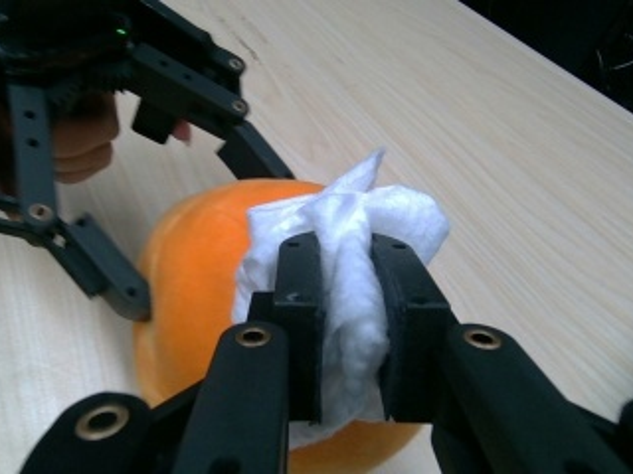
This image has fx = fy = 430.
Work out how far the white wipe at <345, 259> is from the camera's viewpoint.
9.2 cm
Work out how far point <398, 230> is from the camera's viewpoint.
11.9 cm
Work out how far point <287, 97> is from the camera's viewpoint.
37.9 cm
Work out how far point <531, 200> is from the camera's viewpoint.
34.4 cm
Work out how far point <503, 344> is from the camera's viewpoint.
6.7 cm
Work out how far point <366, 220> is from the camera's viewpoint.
10.7 cm
